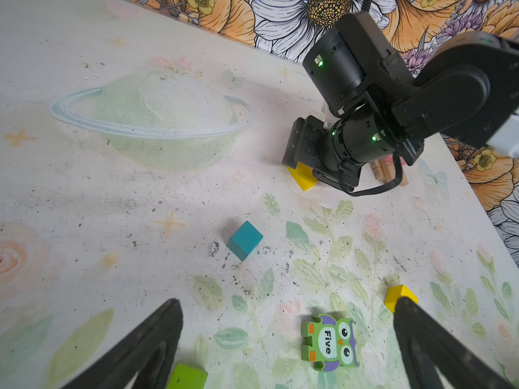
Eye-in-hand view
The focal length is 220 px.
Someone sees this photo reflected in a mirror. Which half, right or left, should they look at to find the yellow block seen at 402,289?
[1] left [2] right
1
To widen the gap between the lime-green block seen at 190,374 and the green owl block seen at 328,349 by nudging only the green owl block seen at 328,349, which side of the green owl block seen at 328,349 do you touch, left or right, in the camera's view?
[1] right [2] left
2
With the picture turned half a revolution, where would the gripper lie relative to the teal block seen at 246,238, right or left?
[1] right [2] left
2
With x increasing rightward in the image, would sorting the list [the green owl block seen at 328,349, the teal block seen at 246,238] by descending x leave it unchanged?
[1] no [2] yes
2
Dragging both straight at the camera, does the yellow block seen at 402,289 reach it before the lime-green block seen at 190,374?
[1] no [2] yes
1
